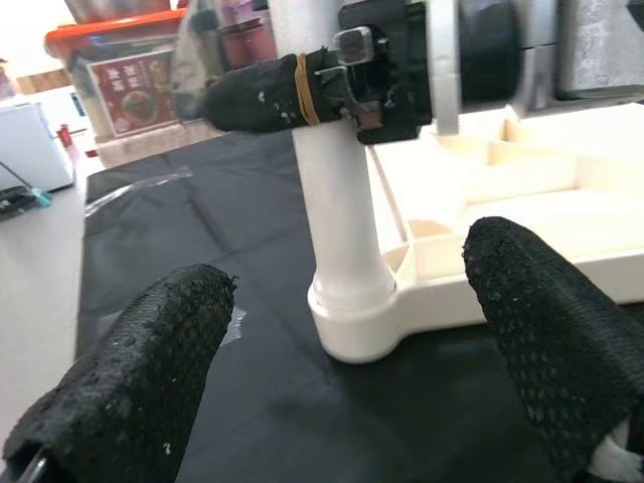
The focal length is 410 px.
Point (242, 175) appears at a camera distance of 59 centimetres.
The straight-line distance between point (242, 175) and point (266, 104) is 42 centimetres.
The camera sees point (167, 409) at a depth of 7 centimetres.
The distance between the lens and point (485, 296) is 9 centimetres.
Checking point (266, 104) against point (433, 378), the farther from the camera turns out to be point (433, 378).
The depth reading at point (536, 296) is 7 centimetres.
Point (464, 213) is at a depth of 38 centimetres.
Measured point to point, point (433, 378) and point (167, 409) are 20 centimetres apart.
